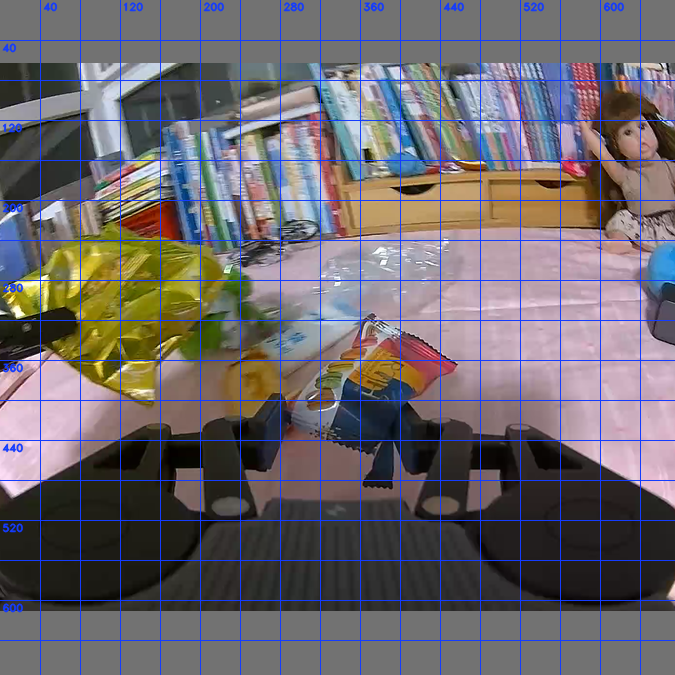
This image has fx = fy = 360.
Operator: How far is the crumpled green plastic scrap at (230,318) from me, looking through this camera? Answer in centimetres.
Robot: about 34.7 centimeters
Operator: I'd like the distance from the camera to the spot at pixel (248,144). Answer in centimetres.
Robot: about 62.5 centimeters
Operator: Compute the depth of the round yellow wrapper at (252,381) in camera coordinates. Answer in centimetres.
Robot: about 26.8 centimeters
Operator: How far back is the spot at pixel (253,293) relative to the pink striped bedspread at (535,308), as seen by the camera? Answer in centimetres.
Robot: about 16.7 centimeters
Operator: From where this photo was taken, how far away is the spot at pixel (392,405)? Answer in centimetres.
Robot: about 11.7 centimeters
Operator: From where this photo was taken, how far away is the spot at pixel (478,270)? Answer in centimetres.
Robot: about 40.4 centimeters
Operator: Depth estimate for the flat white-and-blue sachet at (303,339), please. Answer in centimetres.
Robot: about 34.8 centimeters
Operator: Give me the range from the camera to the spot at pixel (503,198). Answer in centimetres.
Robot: about 53.2 centimeters
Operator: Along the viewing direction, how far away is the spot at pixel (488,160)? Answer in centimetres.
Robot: about 51.8 centimeters
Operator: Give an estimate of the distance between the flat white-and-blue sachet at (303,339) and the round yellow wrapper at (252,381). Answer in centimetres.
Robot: about 9.1 centimeters
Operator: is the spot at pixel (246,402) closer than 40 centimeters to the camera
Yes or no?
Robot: yes
